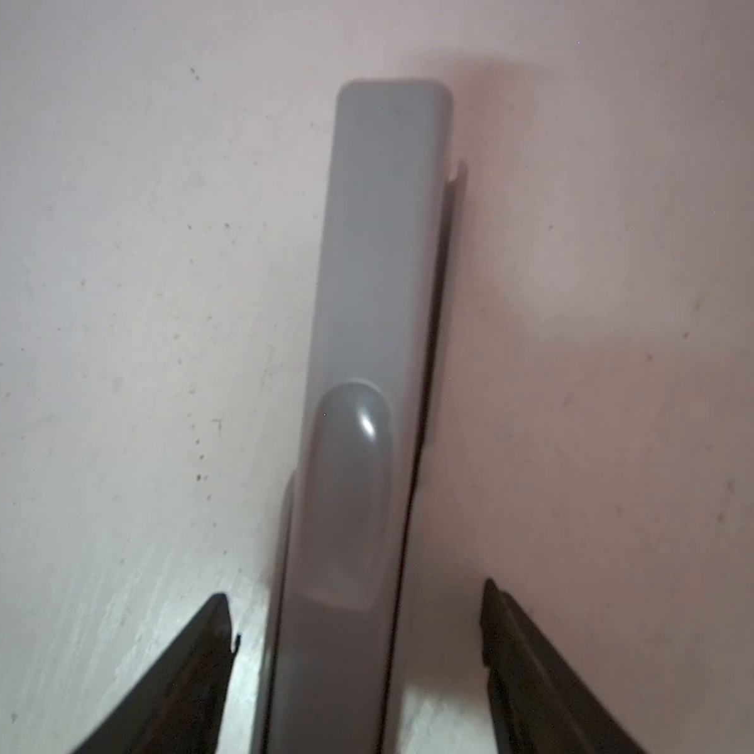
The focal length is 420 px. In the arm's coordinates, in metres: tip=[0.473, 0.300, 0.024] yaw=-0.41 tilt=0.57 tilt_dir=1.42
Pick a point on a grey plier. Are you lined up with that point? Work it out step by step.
Grey plier: at (381, 328)
Spot straight below the gripper: (395, 599)
Gap right in the picture ≈ 0.001 m
Gap up in the picture ≈ 0.058 m
Picture right, in the arm's axes = (cos(yaw), sin(yaw)) = (cos(-0.41), sin(-0.41)) = (0.917, -0.399)
Picture up, in the arm's axes = (-sin(yaw), cos(yaw)) = (0.399, 0.917)
Move = gap right * picture right + gap up * picture up = 0.001 * (0.917, -0.399) + 0.058 * (0.399, 0.917) = (0.024, 0.053) m
Target = tip + move = (0.473, 0.300) + (0.024, 0.053) = (0.497, 0.353) m
Distance to move = sqrt(0.024^2 + 0.053^2) = 0.058 m
Lined up (within 0.02 m)? 0.058 >= 0.02, so no
